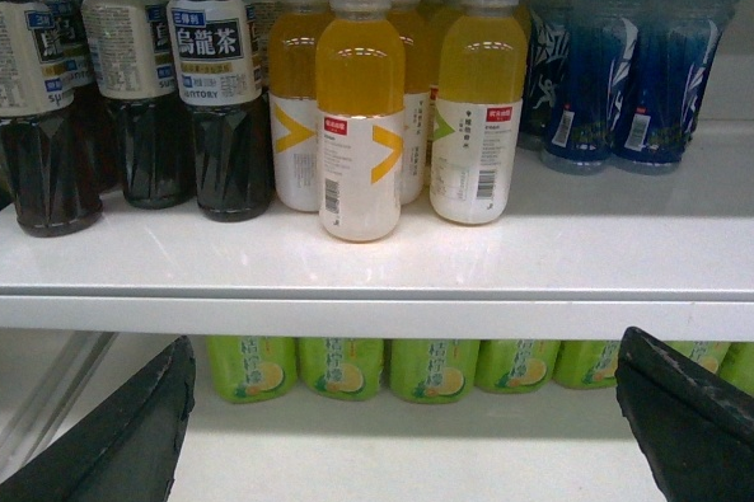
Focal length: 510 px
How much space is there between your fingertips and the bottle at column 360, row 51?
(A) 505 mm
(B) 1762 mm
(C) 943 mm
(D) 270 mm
(D) 270 mm
